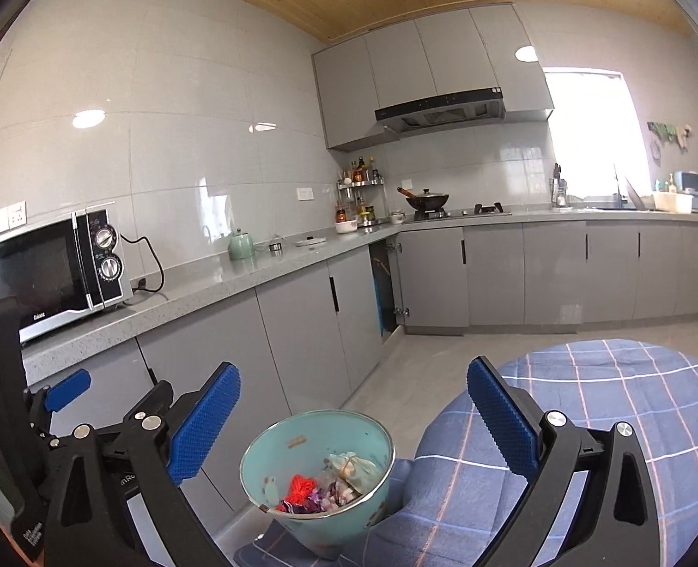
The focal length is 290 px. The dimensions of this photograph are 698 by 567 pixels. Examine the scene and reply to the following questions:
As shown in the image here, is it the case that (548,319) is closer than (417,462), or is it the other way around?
(417,462)

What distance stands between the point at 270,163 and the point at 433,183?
1.278 meters

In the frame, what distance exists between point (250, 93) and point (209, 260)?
1.095m

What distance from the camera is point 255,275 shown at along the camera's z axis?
0.791m

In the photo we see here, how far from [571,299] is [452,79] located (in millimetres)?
1676

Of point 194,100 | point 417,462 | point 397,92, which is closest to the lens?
point 417,462

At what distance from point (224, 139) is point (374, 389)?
1.575m

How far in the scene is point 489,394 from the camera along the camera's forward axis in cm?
9.0

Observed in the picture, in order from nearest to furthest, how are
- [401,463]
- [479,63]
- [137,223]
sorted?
[401,463] → [137,223] → [479,63]

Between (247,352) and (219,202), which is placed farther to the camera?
(219,202)

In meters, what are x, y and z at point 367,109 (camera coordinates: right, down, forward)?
(0.140, -1.333, 1.893)

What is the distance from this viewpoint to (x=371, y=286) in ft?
4.932

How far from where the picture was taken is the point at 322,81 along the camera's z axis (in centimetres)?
198.8

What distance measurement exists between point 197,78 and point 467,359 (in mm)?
2226

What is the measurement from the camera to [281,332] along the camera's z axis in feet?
3.002

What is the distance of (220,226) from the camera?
1.330 meters

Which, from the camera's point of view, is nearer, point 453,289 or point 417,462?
point 417,462

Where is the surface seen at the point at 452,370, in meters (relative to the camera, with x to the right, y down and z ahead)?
(0.575, 0.484, 1.474)

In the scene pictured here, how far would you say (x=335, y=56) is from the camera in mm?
1856

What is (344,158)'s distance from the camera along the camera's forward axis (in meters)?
2.397

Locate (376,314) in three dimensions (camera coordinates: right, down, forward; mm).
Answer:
(151, 167, 1549)

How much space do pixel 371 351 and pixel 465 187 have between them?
4.842ft

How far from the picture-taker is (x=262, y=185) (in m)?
1.573
